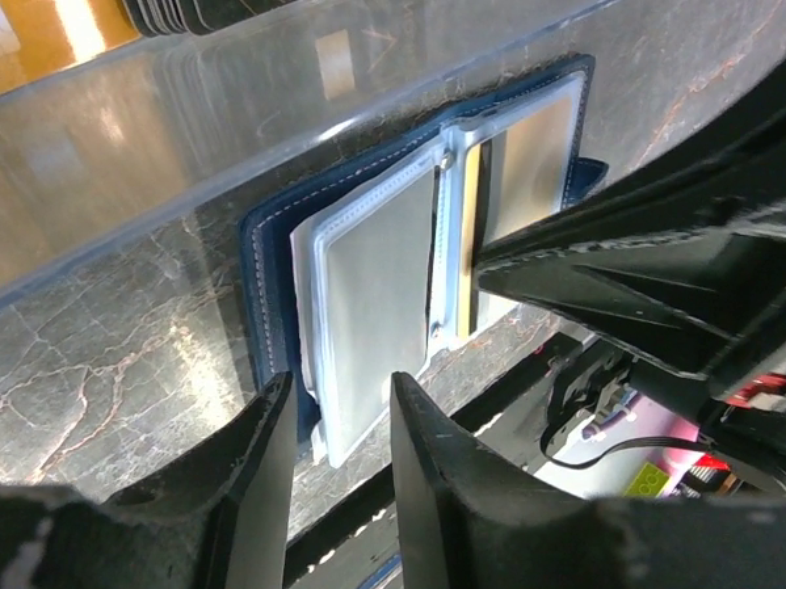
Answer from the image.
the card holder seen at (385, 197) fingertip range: 5 cm
